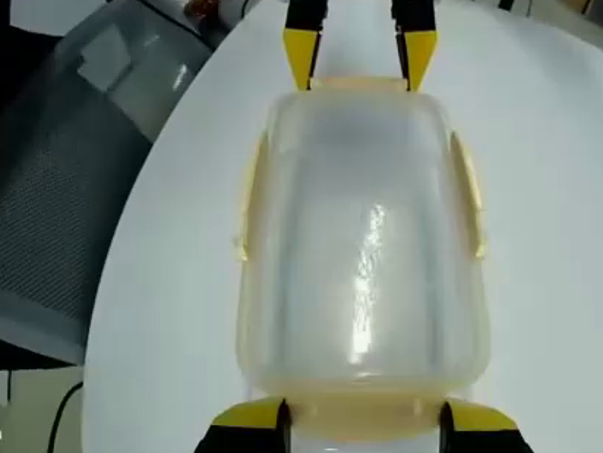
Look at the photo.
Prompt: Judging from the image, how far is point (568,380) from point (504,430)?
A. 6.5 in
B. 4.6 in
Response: A

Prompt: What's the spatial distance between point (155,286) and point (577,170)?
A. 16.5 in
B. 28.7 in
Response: A

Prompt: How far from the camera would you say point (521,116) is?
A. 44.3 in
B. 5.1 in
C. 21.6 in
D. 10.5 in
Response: D

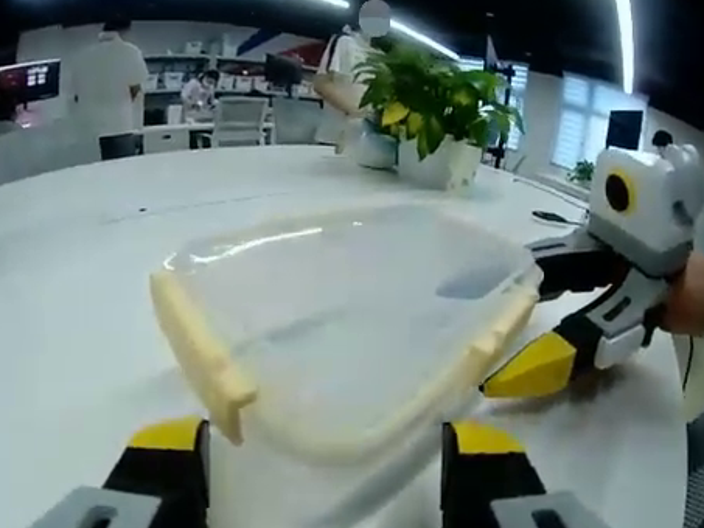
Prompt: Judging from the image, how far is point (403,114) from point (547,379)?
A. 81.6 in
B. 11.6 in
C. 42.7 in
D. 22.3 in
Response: D

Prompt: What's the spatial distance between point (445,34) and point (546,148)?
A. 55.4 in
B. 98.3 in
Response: B

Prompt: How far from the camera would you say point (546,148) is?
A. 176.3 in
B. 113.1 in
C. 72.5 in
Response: A

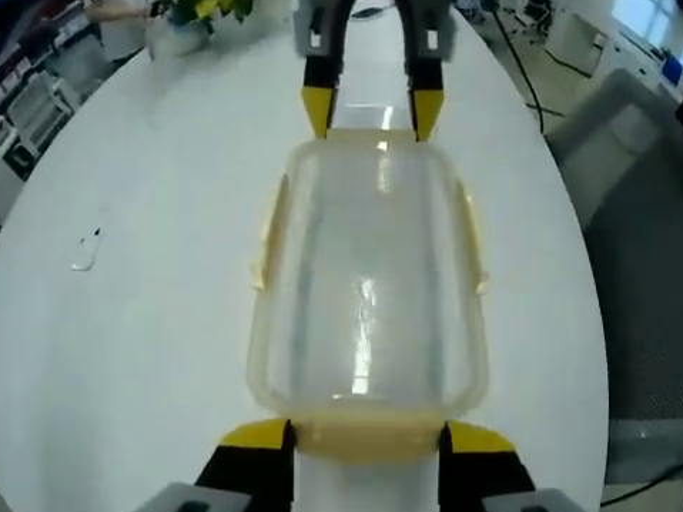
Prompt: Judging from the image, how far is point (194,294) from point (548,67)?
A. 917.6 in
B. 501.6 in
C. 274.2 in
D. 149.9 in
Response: D

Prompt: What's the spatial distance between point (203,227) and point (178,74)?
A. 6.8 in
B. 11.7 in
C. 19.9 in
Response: C

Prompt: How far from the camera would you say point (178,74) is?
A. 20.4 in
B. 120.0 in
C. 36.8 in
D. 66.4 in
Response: A

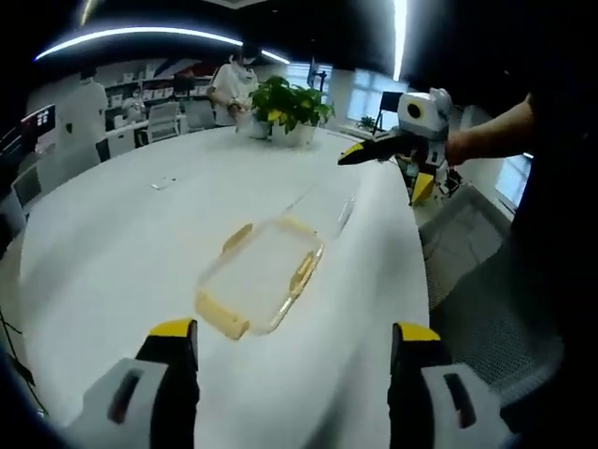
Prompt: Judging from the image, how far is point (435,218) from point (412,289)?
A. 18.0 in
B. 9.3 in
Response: B

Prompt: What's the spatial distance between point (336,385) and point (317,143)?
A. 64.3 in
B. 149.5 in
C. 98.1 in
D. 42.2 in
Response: D

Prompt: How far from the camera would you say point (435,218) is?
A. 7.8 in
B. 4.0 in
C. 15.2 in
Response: C

